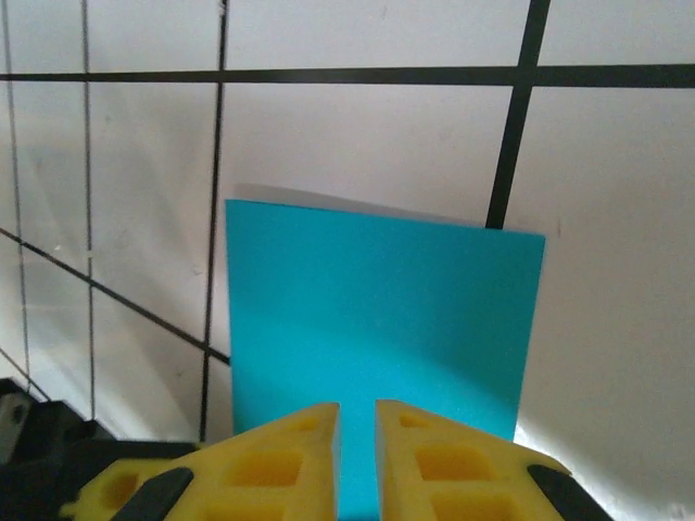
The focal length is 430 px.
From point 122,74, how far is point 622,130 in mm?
187

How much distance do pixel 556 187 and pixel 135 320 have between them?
0.186 metres

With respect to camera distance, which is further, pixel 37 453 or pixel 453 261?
pixel 37 453

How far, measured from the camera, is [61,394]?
0.269 m

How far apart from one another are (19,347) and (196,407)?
0.217 meters

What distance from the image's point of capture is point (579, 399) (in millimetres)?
90

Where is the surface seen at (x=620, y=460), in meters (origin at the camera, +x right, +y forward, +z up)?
(0.056, 0.087, -0.040)

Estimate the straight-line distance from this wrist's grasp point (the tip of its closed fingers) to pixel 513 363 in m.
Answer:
0.038

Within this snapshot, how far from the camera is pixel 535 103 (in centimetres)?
8.8

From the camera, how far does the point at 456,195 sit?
0.330 feet

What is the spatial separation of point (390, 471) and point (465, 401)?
0.048 m

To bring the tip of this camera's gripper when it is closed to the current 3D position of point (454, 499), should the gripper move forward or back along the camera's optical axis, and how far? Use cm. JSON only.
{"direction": "back", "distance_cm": 3.5}

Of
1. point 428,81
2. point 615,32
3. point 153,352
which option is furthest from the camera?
point 153,352

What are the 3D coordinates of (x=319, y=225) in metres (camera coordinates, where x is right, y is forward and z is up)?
(-0.008, 0.126, 0.012)

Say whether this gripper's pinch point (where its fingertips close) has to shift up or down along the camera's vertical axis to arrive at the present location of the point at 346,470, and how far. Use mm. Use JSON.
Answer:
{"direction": "down", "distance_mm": 29}

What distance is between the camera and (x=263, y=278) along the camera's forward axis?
143mm

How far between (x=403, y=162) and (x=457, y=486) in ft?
0.246

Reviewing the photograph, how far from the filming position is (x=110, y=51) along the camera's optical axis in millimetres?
184

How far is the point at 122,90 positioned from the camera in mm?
182

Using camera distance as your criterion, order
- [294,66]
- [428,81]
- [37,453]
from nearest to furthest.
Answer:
[428,81], [294,66], [37,453]

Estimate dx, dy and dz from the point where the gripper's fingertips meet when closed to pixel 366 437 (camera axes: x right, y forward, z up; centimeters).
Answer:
(0.4, 3.2, -1.6)

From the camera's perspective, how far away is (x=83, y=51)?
198 millimetres

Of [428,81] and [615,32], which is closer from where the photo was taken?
[615,32]

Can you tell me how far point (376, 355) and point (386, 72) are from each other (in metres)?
0.075

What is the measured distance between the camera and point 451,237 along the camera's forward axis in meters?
0.102

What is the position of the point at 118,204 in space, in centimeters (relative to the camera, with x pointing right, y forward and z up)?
(-10.5, 19.6, 2.8)

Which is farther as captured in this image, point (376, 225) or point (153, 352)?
point (153, 352)
